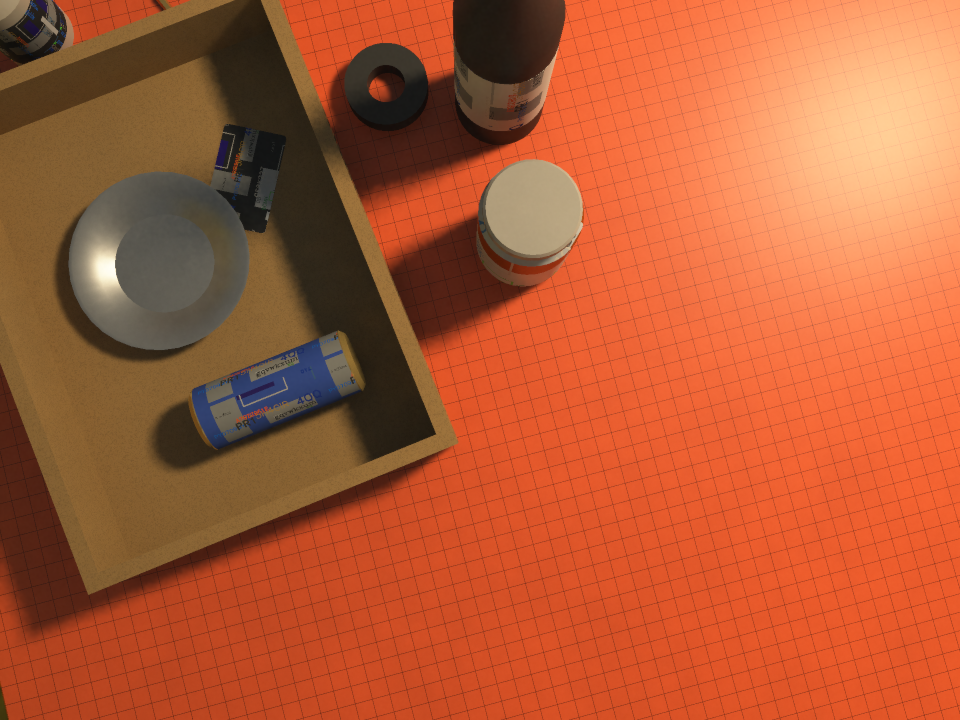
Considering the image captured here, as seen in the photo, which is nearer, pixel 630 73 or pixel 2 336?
pixel 2 336

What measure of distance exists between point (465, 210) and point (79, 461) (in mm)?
377

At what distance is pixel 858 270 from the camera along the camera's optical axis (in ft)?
2.731

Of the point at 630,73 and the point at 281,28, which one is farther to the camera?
the point at 630,73

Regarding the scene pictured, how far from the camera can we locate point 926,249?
0.835 metres

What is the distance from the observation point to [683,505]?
2.680ft

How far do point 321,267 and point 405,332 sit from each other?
121 mm

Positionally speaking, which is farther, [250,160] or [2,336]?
[250,160]

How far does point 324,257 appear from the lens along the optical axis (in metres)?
0.823

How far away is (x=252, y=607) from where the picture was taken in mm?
806

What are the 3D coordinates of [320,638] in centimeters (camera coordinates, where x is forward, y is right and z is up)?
(80.5, -13.2, -23.1)

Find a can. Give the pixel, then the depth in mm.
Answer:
(276,390), 762 mm

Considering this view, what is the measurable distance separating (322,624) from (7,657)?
0.852ft

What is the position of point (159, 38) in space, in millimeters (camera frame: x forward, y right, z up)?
(774, -255, 256)

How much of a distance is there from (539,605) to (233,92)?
0.506 metres

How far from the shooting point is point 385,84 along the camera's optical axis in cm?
83.6

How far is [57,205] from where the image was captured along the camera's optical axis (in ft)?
2.696

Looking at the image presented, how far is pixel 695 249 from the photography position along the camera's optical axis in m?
0.831
